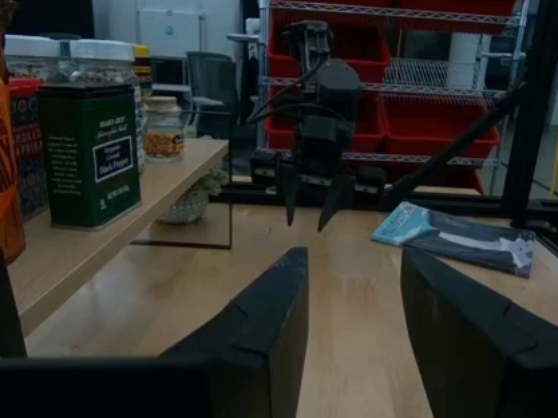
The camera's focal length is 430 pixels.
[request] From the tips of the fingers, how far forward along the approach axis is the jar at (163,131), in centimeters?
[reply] About 30.2 cm.
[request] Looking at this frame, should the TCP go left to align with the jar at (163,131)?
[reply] yes
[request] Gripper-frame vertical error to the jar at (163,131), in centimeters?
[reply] Down by 2.7 cm.
